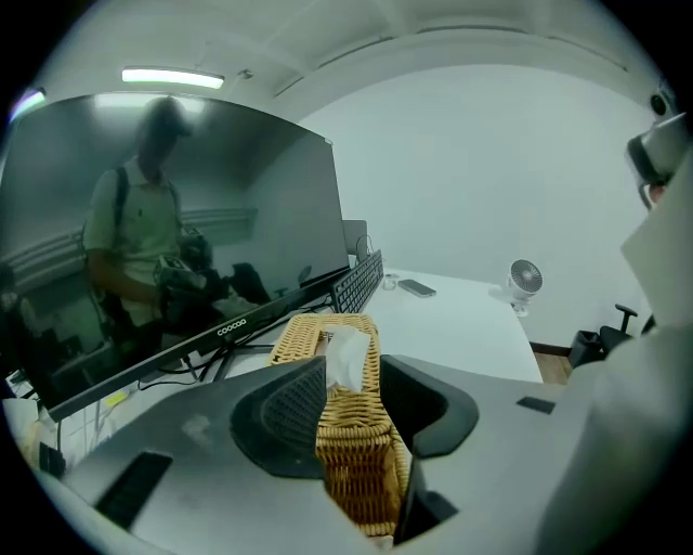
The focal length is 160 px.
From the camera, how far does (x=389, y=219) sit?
2.529 ft

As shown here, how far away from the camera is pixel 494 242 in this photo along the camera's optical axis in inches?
21.01

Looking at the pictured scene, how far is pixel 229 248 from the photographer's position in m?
0.189

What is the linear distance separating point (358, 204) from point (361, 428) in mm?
893

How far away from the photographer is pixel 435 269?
712 mm

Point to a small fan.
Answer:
(525, 278)

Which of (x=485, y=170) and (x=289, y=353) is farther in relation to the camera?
(x=485, y=170)

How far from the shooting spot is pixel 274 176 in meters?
0.237

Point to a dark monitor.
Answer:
[162,237]

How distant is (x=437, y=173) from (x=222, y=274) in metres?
0.800

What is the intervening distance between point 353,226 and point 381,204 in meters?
0.292

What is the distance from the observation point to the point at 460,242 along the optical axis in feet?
2.015

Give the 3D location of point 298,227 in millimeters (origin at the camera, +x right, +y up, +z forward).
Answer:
(-94, 92, 289)

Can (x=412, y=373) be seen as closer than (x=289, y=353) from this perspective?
Yes

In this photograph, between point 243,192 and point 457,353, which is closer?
point 243,192

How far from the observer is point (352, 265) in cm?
46.5

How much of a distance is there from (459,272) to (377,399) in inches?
28.22

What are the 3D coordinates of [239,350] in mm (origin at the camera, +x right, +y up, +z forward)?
(-208, -142, 263)

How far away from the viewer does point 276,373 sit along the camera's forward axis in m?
0.069
